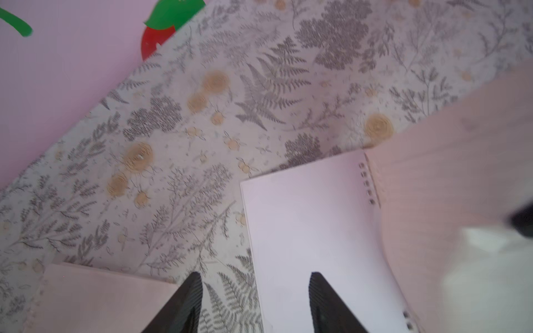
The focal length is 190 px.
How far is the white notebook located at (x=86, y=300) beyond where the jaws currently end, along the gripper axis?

2.4 in along the approach axis.

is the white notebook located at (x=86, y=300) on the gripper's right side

No

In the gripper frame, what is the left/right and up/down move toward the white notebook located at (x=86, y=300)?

Go 7.5 in to the left and 4.8 in down.

